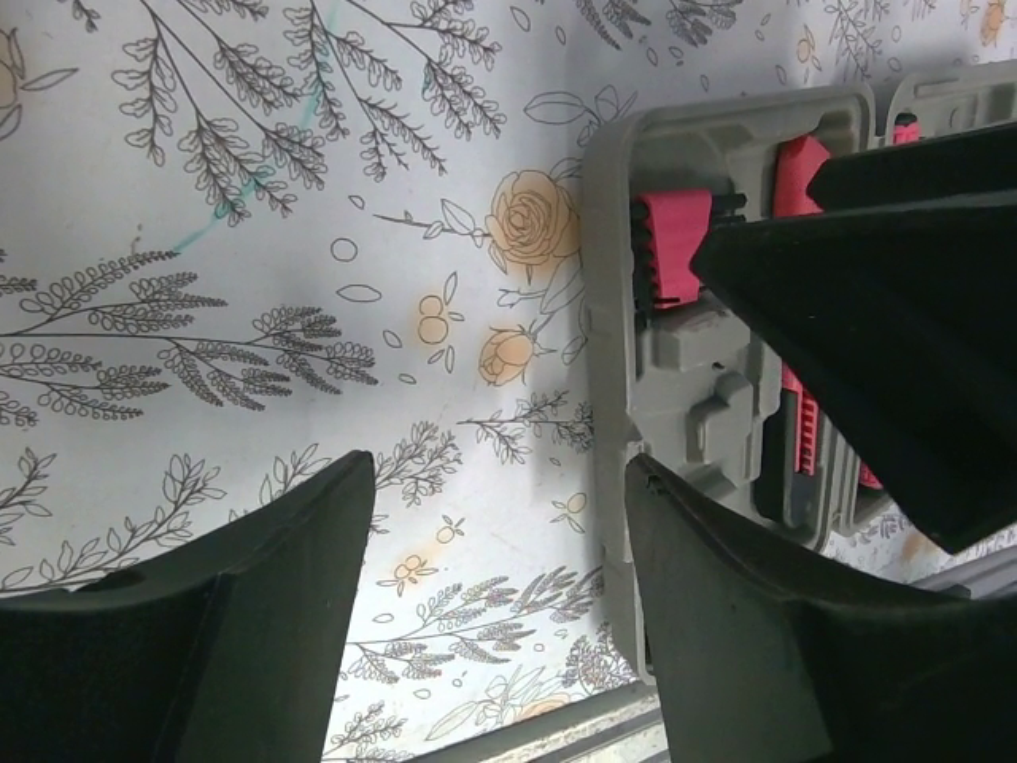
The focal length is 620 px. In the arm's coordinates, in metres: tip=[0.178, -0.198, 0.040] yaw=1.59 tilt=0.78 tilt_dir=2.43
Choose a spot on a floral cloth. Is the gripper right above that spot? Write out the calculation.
Floral cloth: at (291, 215)
Going straight down, the gripper lands at: (432, 423)
Offset right in the picture ≈ -0.034 m
Offset up in the picture ≈ 0.058 m
Picture right, in the arm's axes = (cos(yaw), sin(yaw)) = (cos(1.59), sin(1.59)) = (-0.019, 1.000)
Picture up, in the arm's axes = (-sin(yaw), cos(yaw)) = (-1.000, -0.019)
Move = offset right · picture right + offset up · picture up = -0.034 · (-0.019, 1.000) + 0.058 · (-1.000, -0.019) = (-0.057, -0.035) m
Target = tip + move = (0.178, -0.198) + (-0.057, -0.035) = (0.121, -0.233) m
Length of the move = √((-0.057)² + (-0.035)²) = 0.067 m
Lined up (within 0.02 m)? 0.067 ≥ 0.02, so no
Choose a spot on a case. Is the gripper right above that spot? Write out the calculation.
Case: at (684, 388)
Going straight down, the gripper lands at: (432, 423)
Offset right in the picture ≈ 0.089 m
Offset up in the picture ≈ -0.002 m
Picture right, in the arm's axes = (cos(yaw), sin(yaw)) = (cos(1.59), sin(1.59)) = (-0.019, 1.000)
Picture up, in the arm's axes = (-sin(yaw), cos(yaw)) = (-1.000, -0.019)
Move = offset right · picture right + offset up · picture up = 0.089 · (-0.019, 1.000) + (-0.002) · (-1.000, -0.019) = (0.000, 0.089) m
Target = tip + move = (0.178, -0.198) + (0.000, 0.089) = (0.178, -0.109) m
Length of the move = √(0.000² + 0.089²) = 0.089 m
Lined up (within 0.02 m)? 0.089 ≥ 0.02, so no
